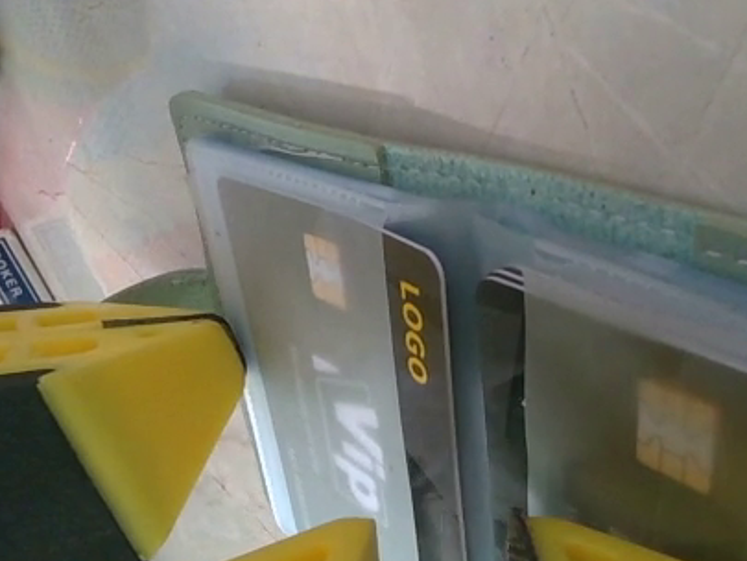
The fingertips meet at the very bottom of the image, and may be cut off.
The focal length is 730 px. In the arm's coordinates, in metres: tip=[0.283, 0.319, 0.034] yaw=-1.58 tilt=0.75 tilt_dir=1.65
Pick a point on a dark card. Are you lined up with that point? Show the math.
Dark card: at (410, 371)
Spot straight below the gripper: (502, 503)
Error right in the picture ≈ -0.016 m
Error up in the picture ≈ 0.015 m
Picture right, in the arm's axes = (cos(yaw), sin(yaw)) = (cos(-1.58), sin(-1.58)) = (-0.009, -1.000)
Picture up, in the arm's axes = (-sin(yaw), cos(yaw)) = (1.000, -0.009)
Move = error right × picture right + error up × picture up = -0.016 × (-0.009, -1.000) + 0.015 × (1.000, -0.009) = (0.015, 0.016) m
Goal = tip + move = (0.283, 0.319) + (0.015, 0.016) = (0.298, 0.335) m
Length of the move = √(0.015² + 0.016²) = 0.022 m
Lined up (within 0.02 m)? 0.022 ≥ 0.02, so no
